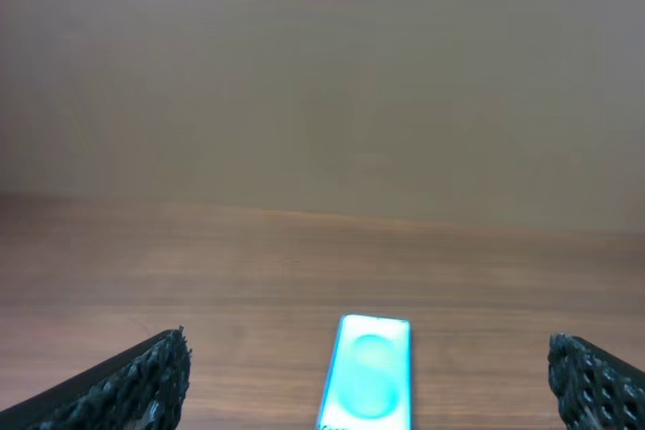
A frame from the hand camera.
State the distance between the gripper fingertips and the phone at (367, 401). Use inches. Number only.
9.2
